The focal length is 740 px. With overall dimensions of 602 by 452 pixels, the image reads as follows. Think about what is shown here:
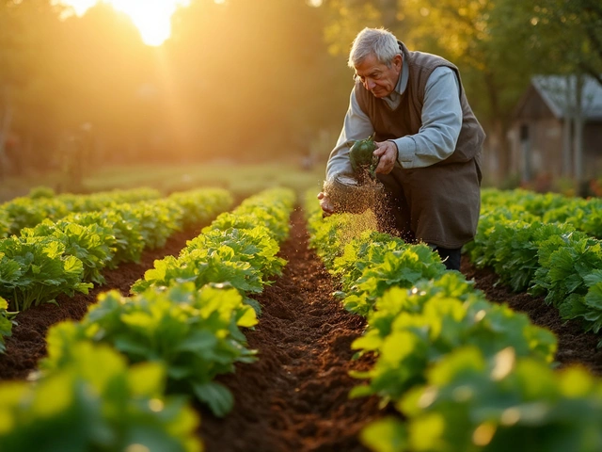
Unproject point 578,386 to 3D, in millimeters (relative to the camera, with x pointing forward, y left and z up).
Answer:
(2117, -796, -461)

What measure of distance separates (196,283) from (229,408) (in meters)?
1.33

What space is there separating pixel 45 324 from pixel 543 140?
96.1 ft

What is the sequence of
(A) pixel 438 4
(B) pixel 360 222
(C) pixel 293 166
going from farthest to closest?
(C) pixel 293 166, (A) pixel 438 4, (B) pixel 360 222

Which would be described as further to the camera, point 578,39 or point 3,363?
point 578,39

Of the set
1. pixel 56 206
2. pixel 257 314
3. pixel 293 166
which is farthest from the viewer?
pixel 293 166

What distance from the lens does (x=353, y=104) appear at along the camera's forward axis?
672 cm

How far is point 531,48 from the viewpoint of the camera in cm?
2209

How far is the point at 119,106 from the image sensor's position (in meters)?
47.5

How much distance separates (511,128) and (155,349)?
43.0 meters

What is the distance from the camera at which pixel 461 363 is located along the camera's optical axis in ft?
7.59

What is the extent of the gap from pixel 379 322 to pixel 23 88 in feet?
115

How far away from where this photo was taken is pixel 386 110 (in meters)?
6.43

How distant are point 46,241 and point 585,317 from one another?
179 inches

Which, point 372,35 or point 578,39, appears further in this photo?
point 578,39

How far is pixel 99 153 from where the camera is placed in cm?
4550

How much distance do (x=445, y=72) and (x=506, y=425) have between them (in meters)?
4.26

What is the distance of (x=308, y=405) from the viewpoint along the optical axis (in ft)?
13.0

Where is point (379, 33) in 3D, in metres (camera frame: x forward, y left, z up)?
(5.85, -0.62, 1.53)

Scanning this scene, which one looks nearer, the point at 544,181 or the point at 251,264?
the point at 251,264

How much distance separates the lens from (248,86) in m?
55.4

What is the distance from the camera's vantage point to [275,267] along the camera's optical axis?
747 centimetres

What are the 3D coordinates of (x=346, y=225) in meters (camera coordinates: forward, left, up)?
(7.34, -0.45, 0.00)
